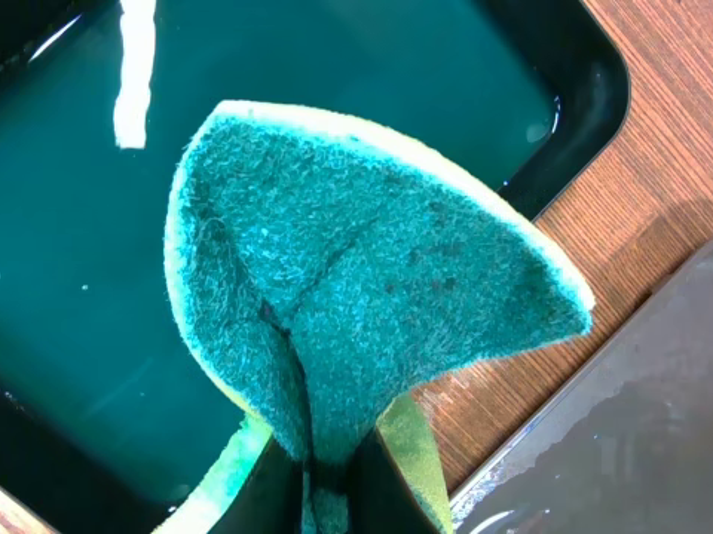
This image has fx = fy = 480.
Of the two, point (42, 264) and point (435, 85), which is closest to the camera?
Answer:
point (42, 264)
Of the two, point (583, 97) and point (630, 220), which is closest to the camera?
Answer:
point (583, 97)
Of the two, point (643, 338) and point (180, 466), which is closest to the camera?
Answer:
point (180, 466)
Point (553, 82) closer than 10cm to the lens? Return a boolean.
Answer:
false
